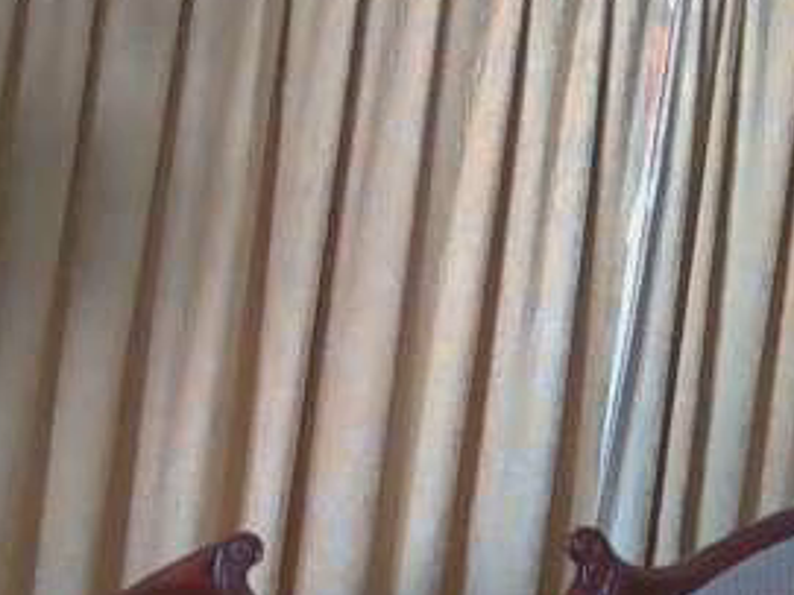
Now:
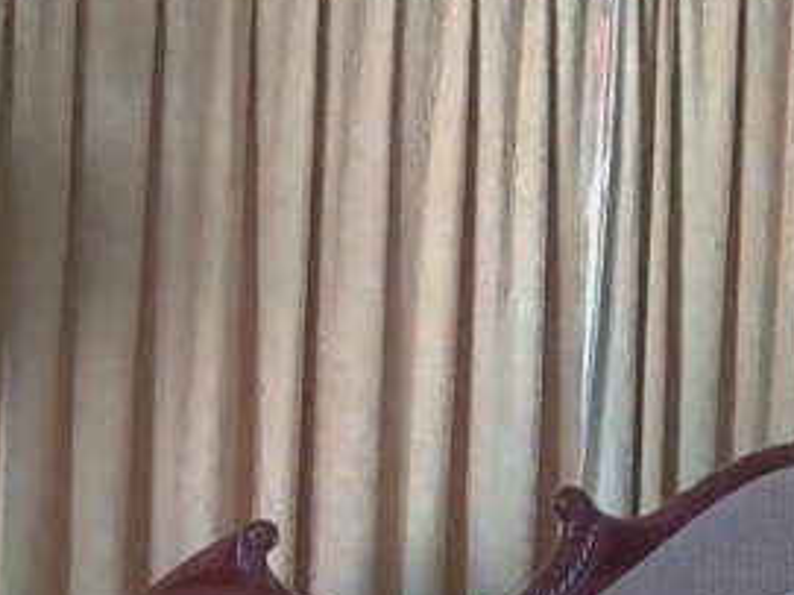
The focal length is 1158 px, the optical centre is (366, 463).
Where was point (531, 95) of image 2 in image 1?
[579, 103]
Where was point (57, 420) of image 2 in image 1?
[37, 404]
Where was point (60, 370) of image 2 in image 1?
[45, 350]
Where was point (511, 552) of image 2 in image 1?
[515, 593]
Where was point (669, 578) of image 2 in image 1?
out of view
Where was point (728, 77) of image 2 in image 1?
[789, 104]
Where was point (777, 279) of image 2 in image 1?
out of view
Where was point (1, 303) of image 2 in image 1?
out of view
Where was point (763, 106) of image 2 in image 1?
out of view
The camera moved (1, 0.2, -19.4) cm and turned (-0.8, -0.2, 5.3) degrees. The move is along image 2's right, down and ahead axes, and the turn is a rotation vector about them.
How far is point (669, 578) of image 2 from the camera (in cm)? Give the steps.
Match in image 1: out of view, so can't triangulate
Depth ≈ 206.0 cm
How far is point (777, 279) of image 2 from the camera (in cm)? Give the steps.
Match in image 1: out of view, so can't triangulate
Depth ≈ 266.8 cm
